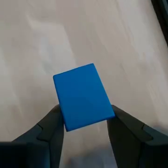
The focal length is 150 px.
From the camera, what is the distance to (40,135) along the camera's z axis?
6.1 centimetres

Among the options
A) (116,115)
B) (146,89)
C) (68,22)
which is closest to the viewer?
(116,115)

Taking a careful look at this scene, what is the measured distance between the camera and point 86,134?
0.218 metres

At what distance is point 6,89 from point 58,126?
0.154m

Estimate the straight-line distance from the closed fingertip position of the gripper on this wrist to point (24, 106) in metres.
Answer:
0.124

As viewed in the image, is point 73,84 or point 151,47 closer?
point 73,84

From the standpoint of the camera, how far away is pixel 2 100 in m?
0.194

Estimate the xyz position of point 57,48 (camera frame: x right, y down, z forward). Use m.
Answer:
(-0.038, -0.052, 0.218)

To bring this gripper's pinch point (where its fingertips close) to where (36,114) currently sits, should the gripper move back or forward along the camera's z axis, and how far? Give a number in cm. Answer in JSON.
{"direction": "forward", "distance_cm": 9.4}

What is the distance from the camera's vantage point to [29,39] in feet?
0.685

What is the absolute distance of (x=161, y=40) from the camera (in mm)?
260

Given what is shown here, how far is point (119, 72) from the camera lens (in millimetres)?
237

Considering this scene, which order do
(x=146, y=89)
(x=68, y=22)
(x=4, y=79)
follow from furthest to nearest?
(x=146, y=89), (x=68, y=22), (x=4, y=79)

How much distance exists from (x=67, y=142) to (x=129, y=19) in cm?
21.3

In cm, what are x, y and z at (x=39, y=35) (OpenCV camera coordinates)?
(-6.4, -7.0, 21.3)

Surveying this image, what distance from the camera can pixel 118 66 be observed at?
23.8cm

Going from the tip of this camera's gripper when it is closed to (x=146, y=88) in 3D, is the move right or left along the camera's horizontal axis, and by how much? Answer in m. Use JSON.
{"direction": "right", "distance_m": 0.096}

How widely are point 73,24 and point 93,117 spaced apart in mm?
177

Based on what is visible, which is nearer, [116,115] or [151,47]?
[116,115]

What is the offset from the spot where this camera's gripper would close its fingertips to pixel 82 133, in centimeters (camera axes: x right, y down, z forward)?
(-0.4, 5.1, 10.7)

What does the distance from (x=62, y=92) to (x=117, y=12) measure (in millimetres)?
205

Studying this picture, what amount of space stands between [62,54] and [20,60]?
0.195ft

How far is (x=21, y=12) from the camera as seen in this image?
20.9cm

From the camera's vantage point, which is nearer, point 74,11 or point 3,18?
point 3,18

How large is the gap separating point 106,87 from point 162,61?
10.6cm

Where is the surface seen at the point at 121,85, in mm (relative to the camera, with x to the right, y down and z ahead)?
(56, 3, 236)

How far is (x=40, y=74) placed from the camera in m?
0.209
